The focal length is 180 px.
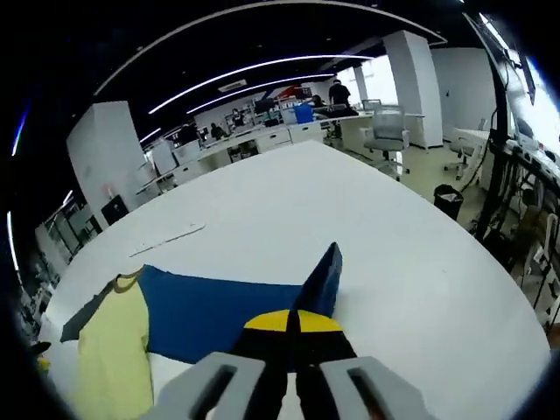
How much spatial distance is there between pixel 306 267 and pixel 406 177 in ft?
7.648

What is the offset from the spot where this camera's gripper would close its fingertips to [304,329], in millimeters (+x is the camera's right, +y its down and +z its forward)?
(-4, -3, -45)

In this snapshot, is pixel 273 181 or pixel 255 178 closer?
pixel 273 181

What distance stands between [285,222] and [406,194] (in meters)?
0.253

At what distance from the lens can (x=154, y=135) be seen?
4336mm

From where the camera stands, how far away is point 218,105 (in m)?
4.857

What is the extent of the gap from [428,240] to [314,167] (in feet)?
1.359

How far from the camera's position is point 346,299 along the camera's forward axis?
0.186 meters

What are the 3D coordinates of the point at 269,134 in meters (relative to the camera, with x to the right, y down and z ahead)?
(-0.244, -1.080, 2.001)

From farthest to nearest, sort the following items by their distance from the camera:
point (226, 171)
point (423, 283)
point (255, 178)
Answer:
1. point (226, 171)
2. point (255, 178)
3. point (423, 283)

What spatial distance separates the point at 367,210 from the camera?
0.309 meters

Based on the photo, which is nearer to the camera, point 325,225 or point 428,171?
point 325,225

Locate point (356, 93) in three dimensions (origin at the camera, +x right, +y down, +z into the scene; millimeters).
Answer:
(2125, -4190, 4482)

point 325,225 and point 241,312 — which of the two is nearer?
point 241,312

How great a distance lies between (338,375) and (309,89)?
561.5 cm

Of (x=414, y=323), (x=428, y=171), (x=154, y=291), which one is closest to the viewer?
(x=414, y=323)

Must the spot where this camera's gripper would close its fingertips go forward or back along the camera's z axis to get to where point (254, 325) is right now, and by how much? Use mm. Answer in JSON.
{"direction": "back", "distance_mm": 44}

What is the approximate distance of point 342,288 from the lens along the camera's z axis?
20.0cm

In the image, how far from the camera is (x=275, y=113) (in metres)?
4.785

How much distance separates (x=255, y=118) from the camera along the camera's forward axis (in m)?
4.879

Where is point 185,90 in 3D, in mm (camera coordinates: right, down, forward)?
(-2490, -3233, 3022)

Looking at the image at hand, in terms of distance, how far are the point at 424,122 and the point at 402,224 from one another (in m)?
3.780

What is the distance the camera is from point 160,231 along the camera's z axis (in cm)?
46.7

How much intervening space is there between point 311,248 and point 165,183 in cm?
344.5

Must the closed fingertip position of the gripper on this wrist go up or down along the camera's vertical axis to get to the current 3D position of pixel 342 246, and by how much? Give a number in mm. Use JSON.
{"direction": "up", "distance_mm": 25}

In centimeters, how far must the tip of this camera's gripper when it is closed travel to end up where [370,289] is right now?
10.2

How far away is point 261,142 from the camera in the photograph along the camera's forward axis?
6.664ft
